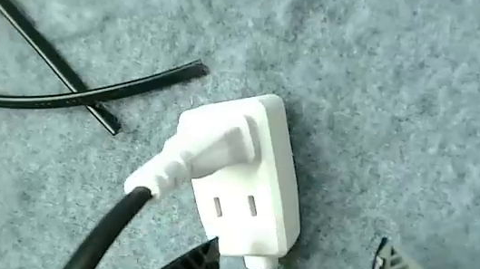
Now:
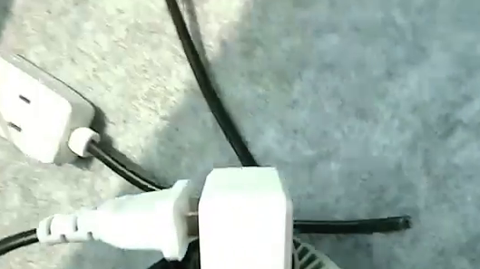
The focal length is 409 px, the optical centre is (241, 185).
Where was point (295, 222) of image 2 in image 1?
[99, 93]
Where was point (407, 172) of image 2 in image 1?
[190, 12]
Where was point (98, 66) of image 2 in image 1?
out of view
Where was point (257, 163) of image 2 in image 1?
[51, 41]
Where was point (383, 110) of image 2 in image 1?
out of view
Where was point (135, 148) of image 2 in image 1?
out of view
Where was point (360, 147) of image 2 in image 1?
out of view
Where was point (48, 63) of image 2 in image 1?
out of view
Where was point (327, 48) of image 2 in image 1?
out of view
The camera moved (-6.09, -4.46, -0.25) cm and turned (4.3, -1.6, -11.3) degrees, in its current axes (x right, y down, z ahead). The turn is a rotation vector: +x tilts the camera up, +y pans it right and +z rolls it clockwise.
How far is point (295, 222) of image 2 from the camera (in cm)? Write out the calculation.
In image 1: (99, 93)
Lens distortion: small
Without the rotation = (99, 93) rotated by (-4.3, 1.6, 11.3) degrees = (131, 101)
Parallax in x = 131 − 295 = -164 px
Pixels from centre = 131 − 241 = -110 px
Depth = (focal length × move right − pixels from centre × move ahead) / parallax = (409 × (-6.09) − (-110) × (-0.25)) / (-164) = (-2490.81 − 27.5) / (-164) = -2518.31 / (-164) = 15.4 cm
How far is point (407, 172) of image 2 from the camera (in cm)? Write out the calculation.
In image 1: (190, 12)
Lens distortion: small
Without the rotation = (190, 12) rotated by (-4.3, 1.6, 11.3) degrees = (234, 42)
Parallax in x = 234 − 407 = -173 px
Pixels from centre = 234 − 241 = -7 px
Depth = (focal length × move right − pixels from centre × move ahead) / parallax = (409 × (-6.09) − (-7) × (-0.25)) / (-173) = (-2490.81 − 1.75) / (-173) = -2492.56 / (-173) = 14.4 cm
